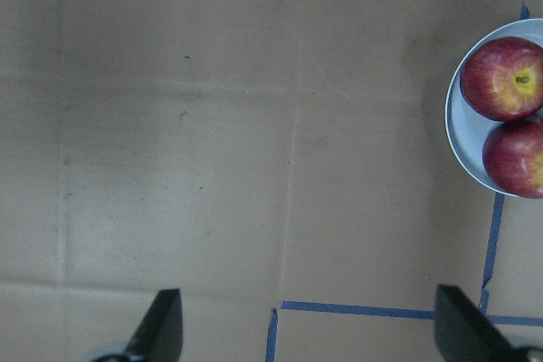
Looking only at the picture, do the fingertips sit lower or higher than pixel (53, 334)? higher
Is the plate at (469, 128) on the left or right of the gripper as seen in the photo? right
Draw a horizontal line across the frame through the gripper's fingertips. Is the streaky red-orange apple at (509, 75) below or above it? above
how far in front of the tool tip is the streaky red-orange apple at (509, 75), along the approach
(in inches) about 8.7 inches
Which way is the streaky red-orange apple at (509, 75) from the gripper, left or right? right
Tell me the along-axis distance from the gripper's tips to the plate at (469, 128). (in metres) about 0.284 metres
